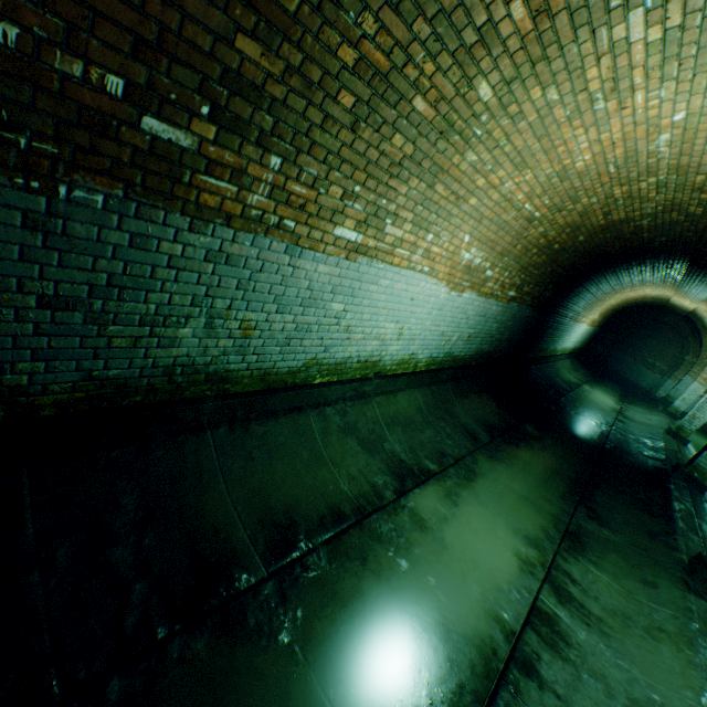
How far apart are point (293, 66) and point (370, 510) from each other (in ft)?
12.4

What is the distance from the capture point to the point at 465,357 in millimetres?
7590

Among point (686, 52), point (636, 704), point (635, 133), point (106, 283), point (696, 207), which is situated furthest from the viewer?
point (696, 207)

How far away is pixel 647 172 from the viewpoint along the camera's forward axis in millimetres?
4371

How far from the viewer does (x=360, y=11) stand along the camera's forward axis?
76.6 inches

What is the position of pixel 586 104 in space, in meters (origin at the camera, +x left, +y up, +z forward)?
(-2.03, 2.18, 3.09)

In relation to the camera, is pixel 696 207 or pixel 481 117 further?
pixel 696 207

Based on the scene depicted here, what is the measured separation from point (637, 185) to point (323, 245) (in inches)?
179

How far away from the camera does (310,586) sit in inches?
116

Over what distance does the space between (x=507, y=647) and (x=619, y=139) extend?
511cm

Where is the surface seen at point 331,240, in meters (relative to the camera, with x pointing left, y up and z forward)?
(0.19, 1.00, 3.14)

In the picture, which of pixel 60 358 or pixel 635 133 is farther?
pixel 635 133

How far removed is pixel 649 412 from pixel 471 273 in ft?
52.1

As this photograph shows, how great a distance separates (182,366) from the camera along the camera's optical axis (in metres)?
2.91

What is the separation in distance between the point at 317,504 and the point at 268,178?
9.57 ft

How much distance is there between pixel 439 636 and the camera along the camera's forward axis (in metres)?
3.05

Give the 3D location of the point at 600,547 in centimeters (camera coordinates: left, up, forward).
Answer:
(-352, -277, 505)

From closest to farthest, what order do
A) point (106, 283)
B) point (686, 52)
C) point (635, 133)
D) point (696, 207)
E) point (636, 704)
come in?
point (106, 283)
point (686, 52)
point (636, 704)
point (635, 133)
point (696, 207)

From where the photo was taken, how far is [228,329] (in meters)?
2.99

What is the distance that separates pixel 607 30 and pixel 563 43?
0.84 feet

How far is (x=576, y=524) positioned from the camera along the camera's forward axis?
535cm

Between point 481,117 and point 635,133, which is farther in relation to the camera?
point 635,133

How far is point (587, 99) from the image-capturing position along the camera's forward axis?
3.04 meters
